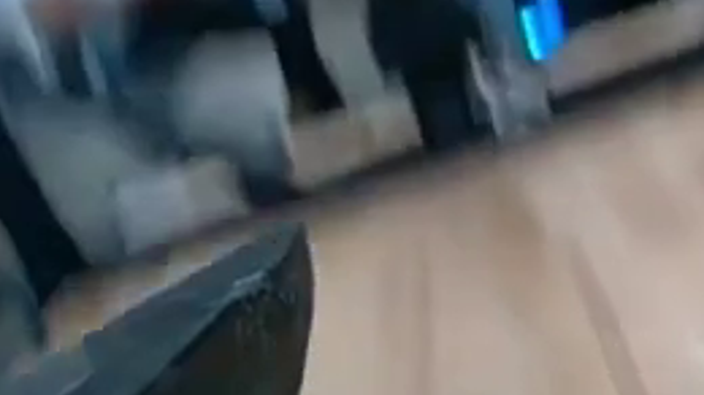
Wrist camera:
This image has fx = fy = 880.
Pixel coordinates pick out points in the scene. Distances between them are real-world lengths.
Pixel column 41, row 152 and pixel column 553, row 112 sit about 428 millimeters from each other.
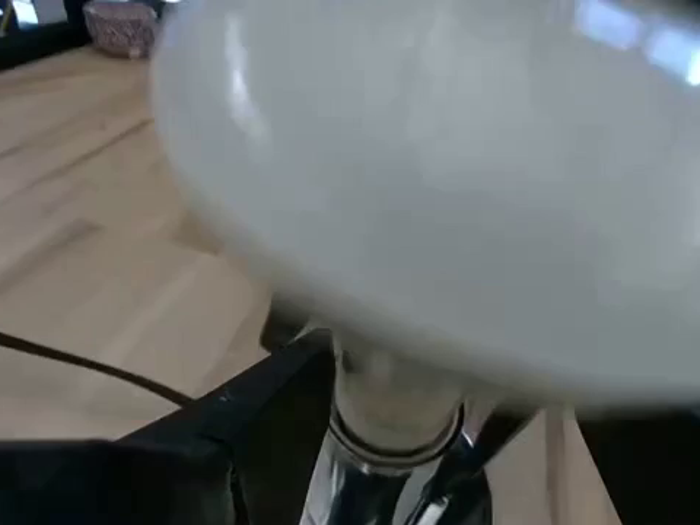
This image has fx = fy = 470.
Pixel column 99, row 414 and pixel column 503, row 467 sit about 172 millimeters from each other.
